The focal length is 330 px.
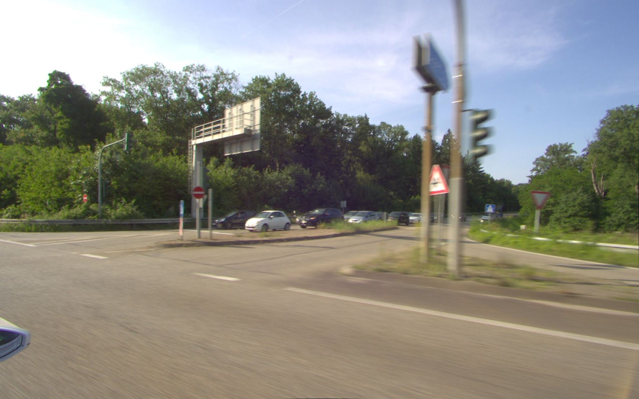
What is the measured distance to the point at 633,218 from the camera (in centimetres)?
6563

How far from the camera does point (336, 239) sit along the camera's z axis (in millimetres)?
19482

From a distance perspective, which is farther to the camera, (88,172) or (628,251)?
(88,172)

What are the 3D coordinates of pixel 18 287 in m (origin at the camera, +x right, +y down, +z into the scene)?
(-5.75, 1.50, 6.22)

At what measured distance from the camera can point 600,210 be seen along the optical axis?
241 feet

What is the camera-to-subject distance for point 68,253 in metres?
11.0

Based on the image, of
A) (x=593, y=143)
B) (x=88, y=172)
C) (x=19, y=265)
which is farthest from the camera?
(x=593, y=143)

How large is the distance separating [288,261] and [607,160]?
8634 cm

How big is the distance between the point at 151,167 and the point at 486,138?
27.0m

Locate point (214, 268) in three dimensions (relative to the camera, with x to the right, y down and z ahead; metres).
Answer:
(-2.80, 1.61, 8.65)

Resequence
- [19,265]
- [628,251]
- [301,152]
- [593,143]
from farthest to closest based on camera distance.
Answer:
[593,143], [301,152], [628,251], [19,265]

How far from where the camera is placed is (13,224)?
76.2 feet

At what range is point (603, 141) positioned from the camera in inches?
2578

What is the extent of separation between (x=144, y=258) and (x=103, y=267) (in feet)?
5.47

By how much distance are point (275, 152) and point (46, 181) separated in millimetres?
32942

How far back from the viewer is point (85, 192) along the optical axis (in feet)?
89.7

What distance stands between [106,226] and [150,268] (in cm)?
1864

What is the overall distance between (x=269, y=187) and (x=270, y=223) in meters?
17.8

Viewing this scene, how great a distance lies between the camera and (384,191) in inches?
2331

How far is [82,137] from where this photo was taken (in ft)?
145

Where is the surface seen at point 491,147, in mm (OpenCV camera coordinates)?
(3592, -1163, 6830)

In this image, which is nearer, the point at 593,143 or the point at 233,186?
the point at 233,186

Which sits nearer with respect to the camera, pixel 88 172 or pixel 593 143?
pixel 88 172
